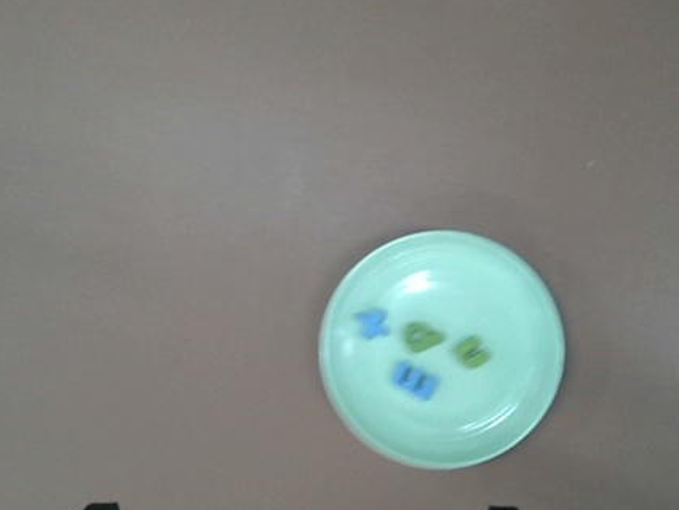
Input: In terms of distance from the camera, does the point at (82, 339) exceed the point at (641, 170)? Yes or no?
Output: Yes
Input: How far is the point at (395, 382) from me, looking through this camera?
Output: 53.8 centimeters
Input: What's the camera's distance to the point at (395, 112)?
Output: 55.4 centimeters
